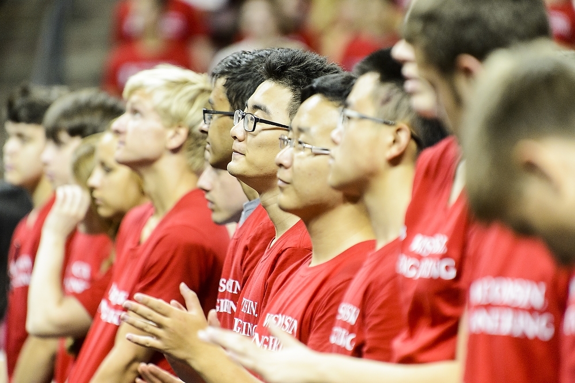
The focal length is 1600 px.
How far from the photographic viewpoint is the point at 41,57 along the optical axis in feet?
57.0

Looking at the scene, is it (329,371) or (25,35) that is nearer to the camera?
(329,371)

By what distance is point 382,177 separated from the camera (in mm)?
4477

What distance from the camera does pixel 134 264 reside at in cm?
696

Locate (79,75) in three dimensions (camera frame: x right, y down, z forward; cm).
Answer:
(-245, -137, 1883)

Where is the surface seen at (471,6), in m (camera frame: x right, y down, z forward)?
(0.39, -0.40, 3.44)

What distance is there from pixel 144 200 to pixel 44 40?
9.09 metres

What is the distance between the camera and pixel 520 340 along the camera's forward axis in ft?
9.92

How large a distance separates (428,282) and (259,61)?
9.74ft

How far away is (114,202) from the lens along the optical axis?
27.9ft

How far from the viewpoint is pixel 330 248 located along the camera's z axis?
5.01 meters

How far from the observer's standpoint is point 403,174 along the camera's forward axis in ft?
14.8

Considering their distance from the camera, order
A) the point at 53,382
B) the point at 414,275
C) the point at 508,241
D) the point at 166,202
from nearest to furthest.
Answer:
the point at 508,241
the point at 414,275
the point at 166,202
the point at 53,382

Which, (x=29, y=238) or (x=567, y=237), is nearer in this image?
(x=567, y=237)

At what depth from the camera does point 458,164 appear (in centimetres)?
394

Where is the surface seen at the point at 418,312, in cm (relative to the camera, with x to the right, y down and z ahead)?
(30, 28, 371)

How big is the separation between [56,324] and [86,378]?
4.00 ft

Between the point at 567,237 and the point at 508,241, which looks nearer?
the point at 567,237

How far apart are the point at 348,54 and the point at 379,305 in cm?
1066

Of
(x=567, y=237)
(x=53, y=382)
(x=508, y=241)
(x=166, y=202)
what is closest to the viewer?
(x=567, y=237)

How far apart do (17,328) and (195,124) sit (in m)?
2.74

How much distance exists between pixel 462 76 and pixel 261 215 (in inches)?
123

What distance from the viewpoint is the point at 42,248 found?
344 inches
